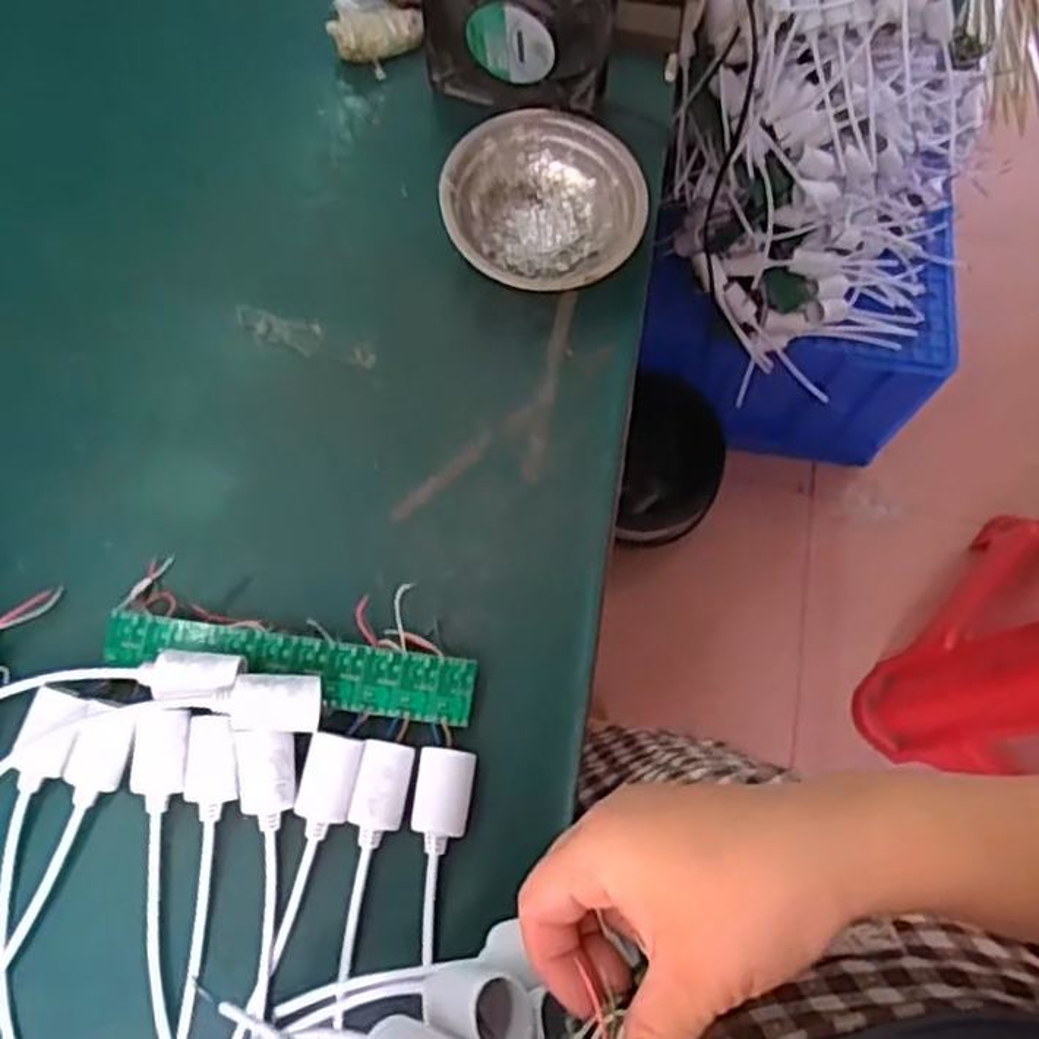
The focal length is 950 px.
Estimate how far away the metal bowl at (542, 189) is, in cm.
61.6
